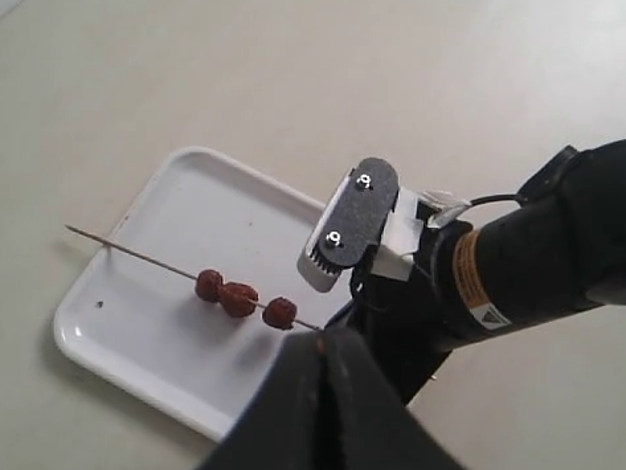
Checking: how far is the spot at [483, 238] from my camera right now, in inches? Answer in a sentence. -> Seen from the camera, the spot at [483, 238] lies at a depth of 12.7 in.
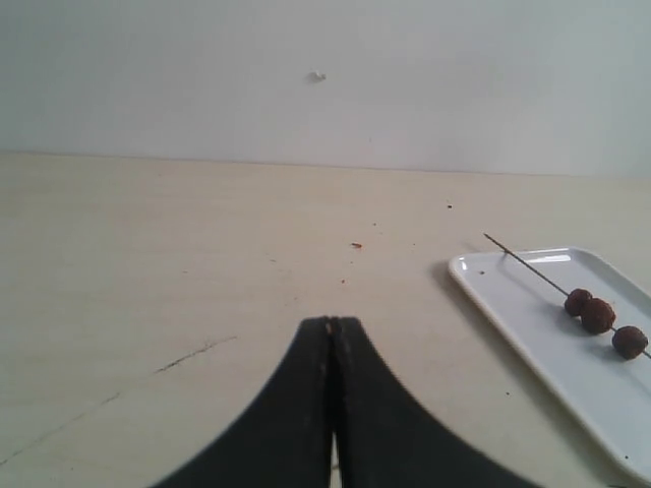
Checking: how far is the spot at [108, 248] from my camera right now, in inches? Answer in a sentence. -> Seen from the camera, the spot at [108, 248] lies at a depth of 18.4 in.
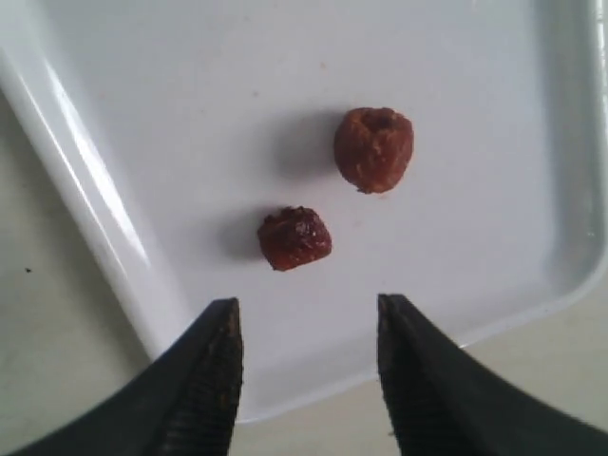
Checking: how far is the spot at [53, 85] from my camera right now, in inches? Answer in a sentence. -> Seen from the camera, the spot at [53, 85] lies at a depth of 5.7 in.
